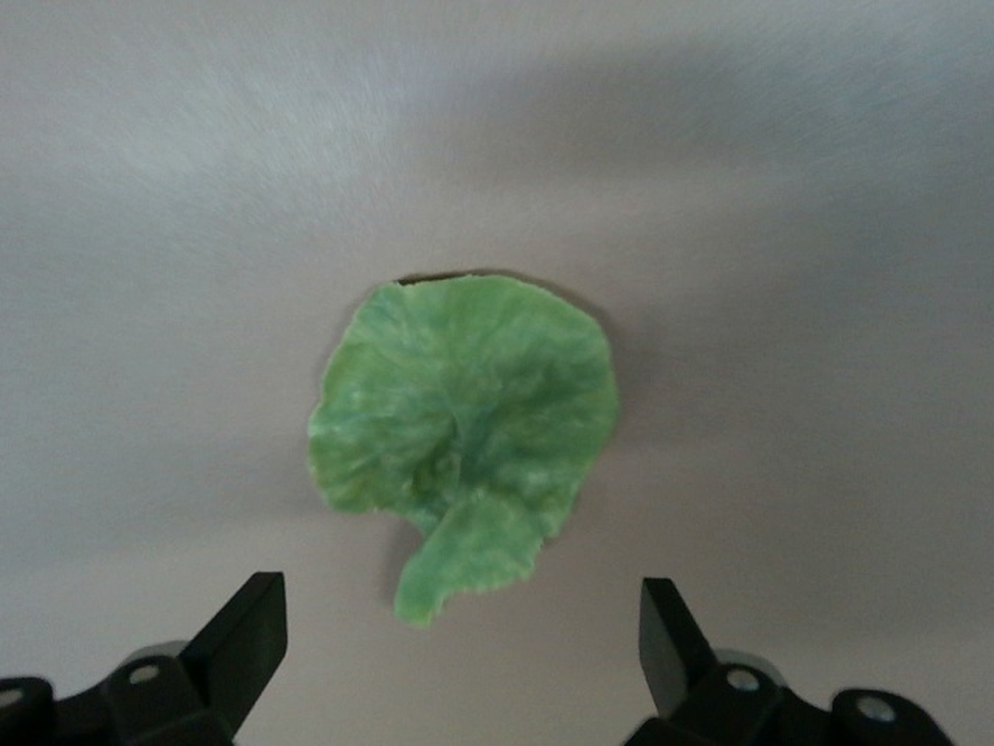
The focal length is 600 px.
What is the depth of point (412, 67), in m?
0.178
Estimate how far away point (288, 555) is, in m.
0.246
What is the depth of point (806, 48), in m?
0.176
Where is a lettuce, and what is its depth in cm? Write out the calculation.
Location: (463, 428)
Opposite edges: (324, 376), (572, 504)
Size in the image = sqrt((572 - 324)^2 + (504 - 376)^2) = 279 px
Physical size ≈ 10.5 cm
Distance from the camera = focal length * physical size / size in the image = 600 * 10.5 / 279 = 22.6 cm
